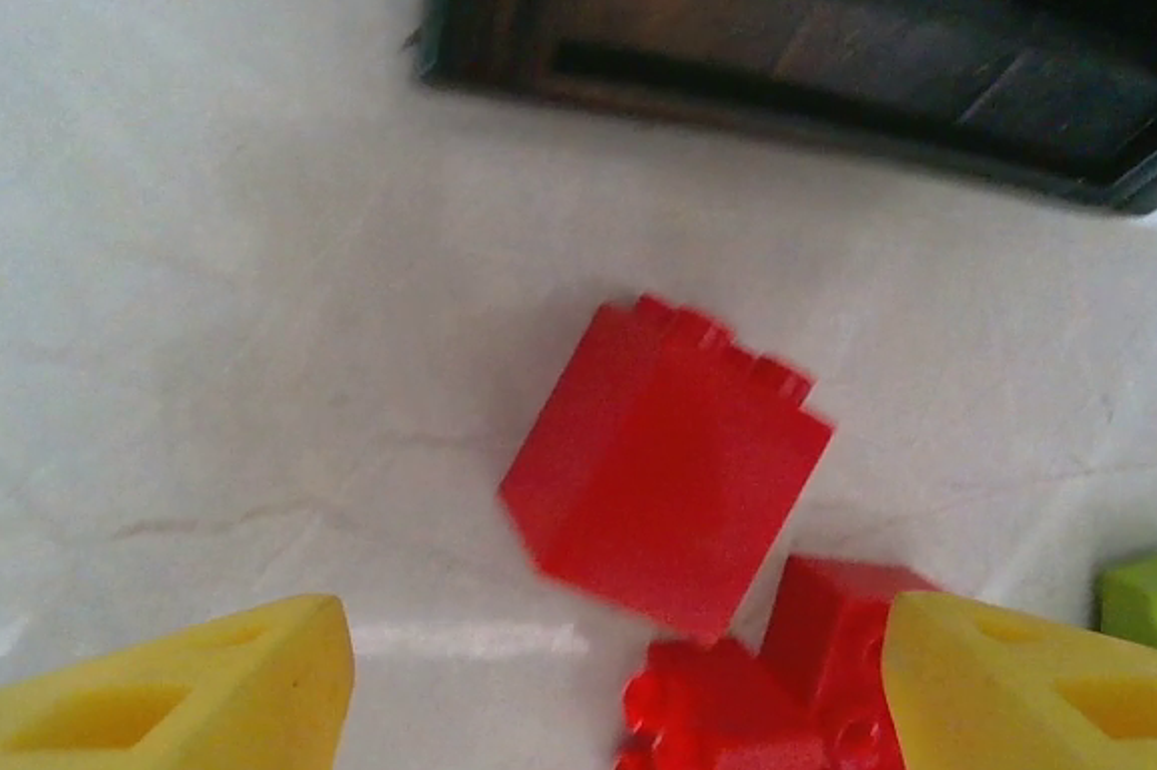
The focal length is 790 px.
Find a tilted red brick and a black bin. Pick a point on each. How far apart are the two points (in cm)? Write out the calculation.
Tilted red brick: at (666, 466), depth: about 11.0 cm
Black bin: at (843, 55), depth: about 9.9 cm
Gap in the image plane: about 5.8 cm
Depth gap = 11.0 - 9.9 = 1.1 cm
Distance = sqrt(gap in the image plane^2 + depth gap^2) = sqrt(5.8^2 + 1.1^2) = 5.9 cm
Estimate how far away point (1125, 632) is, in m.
0.177
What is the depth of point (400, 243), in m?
0.124
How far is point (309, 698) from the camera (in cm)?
8.2
